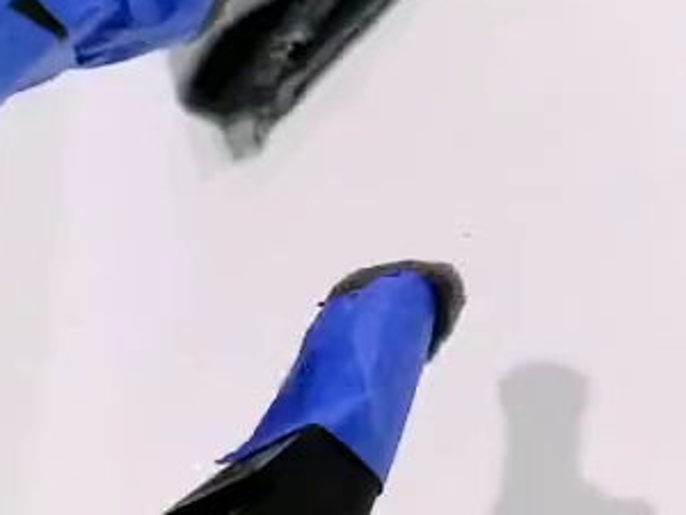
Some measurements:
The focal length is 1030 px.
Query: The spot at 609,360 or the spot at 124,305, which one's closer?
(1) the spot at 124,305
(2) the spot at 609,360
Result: (2) the spot at 609,360
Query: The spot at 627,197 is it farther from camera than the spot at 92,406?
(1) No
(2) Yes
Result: (1) No
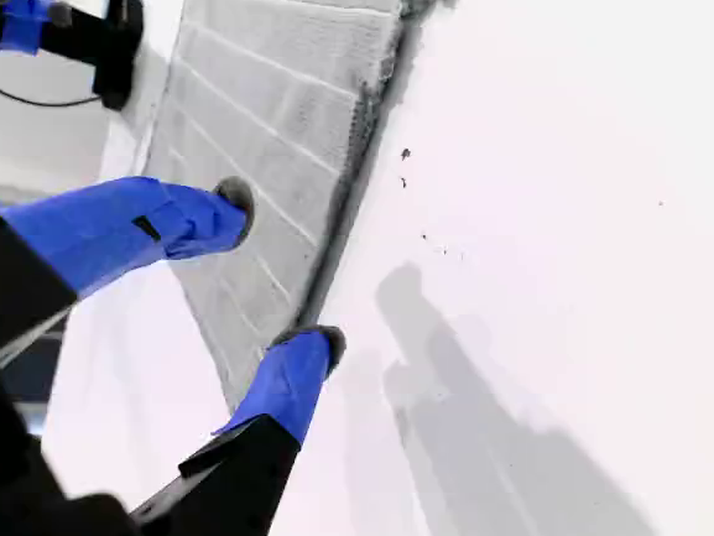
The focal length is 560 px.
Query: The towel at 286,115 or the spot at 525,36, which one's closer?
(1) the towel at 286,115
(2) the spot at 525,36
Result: (2) the spot at 525,36
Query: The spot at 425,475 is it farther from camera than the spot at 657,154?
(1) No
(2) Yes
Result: (2) Yes
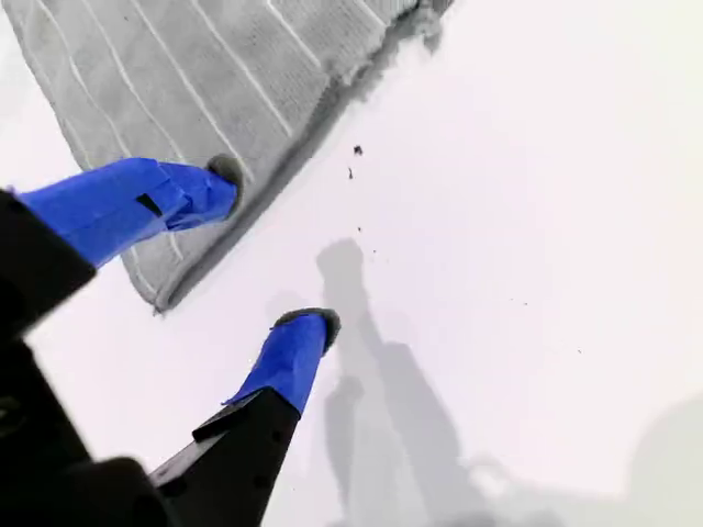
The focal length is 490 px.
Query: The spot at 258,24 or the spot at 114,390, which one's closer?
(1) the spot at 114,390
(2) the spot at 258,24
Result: (2) the spot at 258,24
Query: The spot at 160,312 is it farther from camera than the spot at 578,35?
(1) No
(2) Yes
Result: (2) Yes
